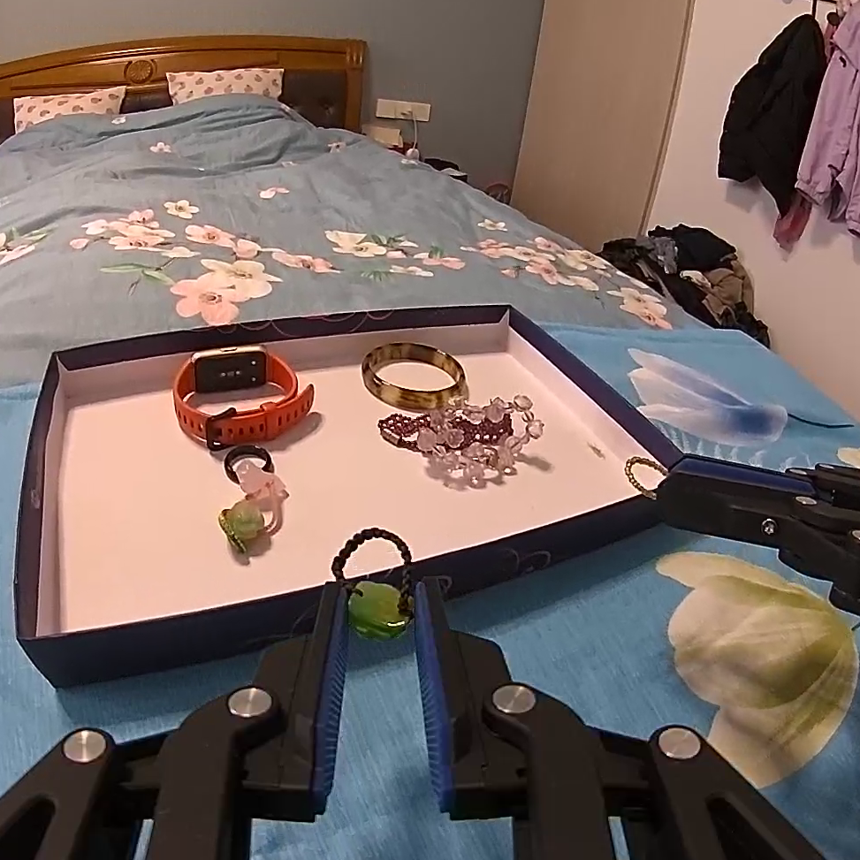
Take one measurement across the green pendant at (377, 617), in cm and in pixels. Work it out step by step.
Physical span ≈ 1.4 cm
Endpoints: (374, 639), (384, 583)
Span in the image = √((384 − 374)² + (639 − 583)²) = 57 px
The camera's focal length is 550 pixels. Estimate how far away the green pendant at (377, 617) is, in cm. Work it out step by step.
Distance from the camera = focal length × physical span ÷ span in the image = 550 × 1.4 ÷ 57 = 13.5 cm
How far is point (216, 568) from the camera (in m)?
0.205
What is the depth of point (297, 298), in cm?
54.8
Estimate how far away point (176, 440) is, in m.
0.261
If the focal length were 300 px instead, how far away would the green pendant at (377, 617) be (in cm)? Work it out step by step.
Distance from the camera = focal length × physical span ÷ span in the image = 300 × 1.4 ÷ 57 = 7.4 cm
